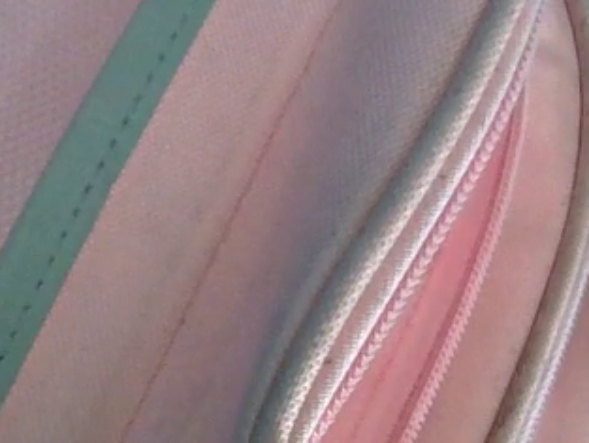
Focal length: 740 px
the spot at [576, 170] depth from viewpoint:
0.159 m
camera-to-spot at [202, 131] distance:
0.124 m
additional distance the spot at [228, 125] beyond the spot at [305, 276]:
0.022 m
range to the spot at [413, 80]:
0.115 m
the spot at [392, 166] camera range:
0.109 m
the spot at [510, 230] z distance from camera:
0.150 m
